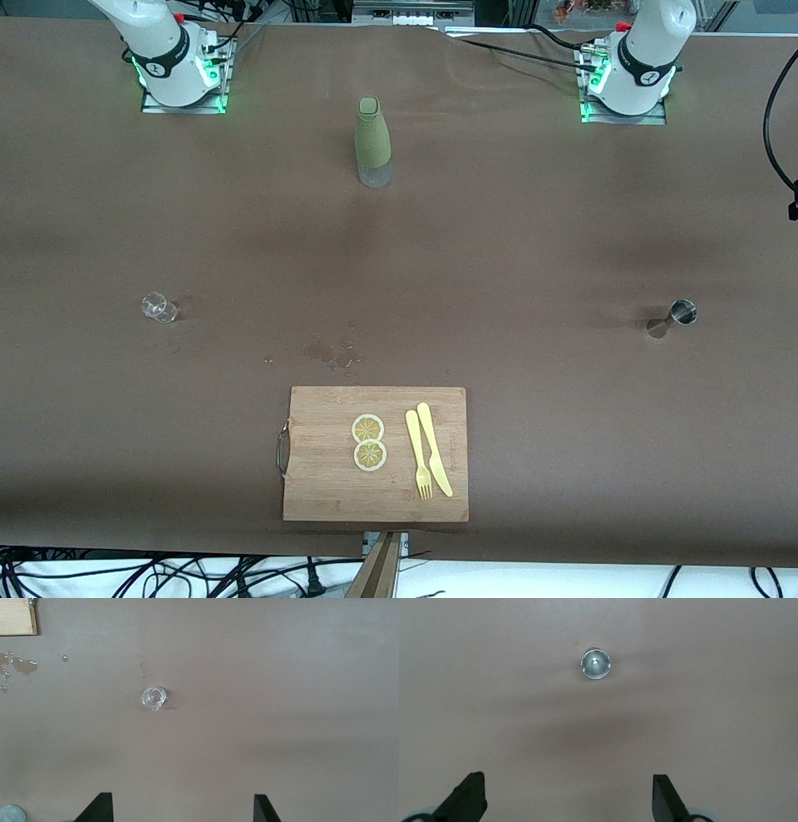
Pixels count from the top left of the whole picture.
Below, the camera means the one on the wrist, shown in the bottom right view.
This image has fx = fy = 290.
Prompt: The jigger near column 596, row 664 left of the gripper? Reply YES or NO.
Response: NO

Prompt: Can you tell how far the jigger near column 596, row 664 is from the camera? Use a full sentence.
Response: The camera sees the jigger near column 596, row 664 at a depth of 46.7 centimeters.

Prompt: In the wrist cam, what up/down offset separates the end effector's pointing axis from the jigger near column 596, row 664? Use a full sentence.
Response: To bring the jaws onto the jigger near column 596, row 664 vertically in the wrist view, the gripper should travel 4.6 centimeters up.

